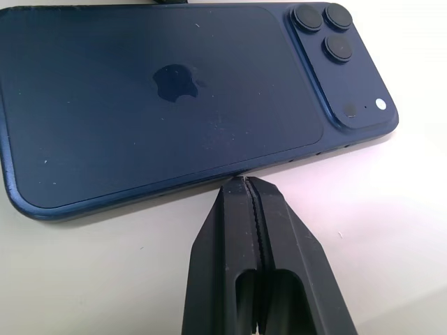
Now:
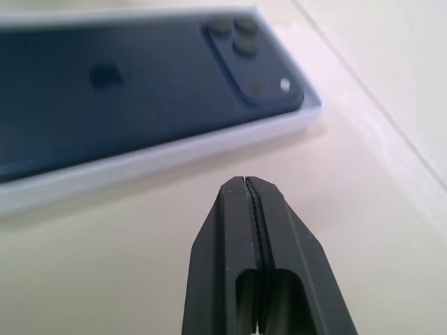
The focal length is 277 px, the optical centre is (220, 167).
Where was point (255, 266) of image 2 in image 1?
on the gripper
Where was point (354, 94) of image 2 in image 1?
out of view
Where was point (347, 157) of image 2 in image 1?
out of view
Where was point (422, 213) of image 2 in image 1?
out of view
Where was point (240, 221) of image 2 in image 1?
on the gripper
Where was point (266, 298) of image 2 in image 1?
on the gripper
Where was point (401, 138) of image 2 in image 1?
out of view
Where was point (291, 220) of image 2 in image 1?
on the gripper
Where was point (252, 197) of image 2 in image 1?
on the gripper
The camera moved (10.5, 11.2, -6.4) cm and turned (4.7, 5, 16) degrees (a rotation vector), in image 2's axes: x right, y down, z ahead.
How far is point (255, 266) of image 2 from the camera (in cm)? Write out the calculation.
Same point in image 1: it moves with the camera, so can't triangulate
Depth by eye: about 5.9 cm
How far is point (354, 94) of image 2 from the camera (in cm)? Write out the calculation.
Same point in image 1: out of view, so can't triangulate
Depth by eye: about 19.9 cm
